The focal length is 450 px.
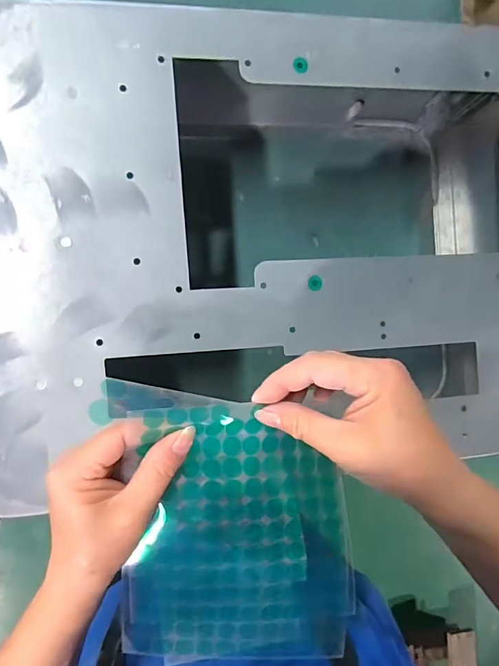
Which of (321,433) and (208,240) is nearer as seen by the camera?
(321,433)

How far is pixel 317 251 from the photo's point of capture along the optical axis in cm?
49.4

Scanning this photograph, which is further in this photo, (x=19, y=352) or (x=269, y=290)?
(x=269, y=290)

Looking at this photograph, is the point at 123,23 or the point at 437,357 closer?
the point at 123,23

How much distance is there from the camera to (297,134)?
0.485 m

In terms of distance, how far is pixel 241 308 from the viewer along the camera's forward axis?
0.332 metres

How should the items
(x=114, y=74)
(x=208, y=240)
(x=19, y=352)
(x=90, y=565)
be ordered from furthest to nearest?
(x=208, y=240) → (x=114, y=74) → (x=19, y=352) → (x=90, y=565)

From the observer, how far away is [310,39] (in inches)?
13.92

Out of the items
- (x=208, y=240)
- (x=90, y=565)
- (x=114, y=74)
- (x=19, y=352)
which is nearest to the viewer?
(x=90, y=565)

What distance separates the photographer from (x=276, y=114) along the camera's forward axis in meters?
0.467

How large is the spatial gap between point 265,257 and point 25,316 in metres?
0.257

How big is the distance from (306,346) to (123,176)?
17.9cm

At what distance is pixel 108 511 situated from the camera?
222mm

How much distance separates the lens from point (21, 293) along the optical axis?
29.4 cm

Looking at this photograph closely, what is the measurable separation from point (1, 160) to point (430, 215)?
0.419 metres

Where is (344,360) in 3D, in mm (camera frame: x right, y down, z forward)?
(50, 16, 242)

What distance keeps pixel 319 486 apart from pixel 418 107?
0.410 meters

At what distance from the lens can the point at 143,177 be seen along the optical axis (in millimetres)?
322

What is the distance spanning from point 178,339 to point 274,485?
122 mm

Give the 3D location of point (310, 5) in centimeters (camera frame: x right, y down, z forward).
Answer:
(6.3, -34.5, 51.5)

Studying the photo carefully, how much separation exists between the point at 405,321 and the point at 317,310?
2.87 inches

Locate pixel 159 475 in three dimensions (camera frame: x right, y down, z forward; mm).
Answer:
(-49, 78, 233)

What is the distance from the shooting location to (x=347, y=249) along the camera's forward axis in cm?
50.4
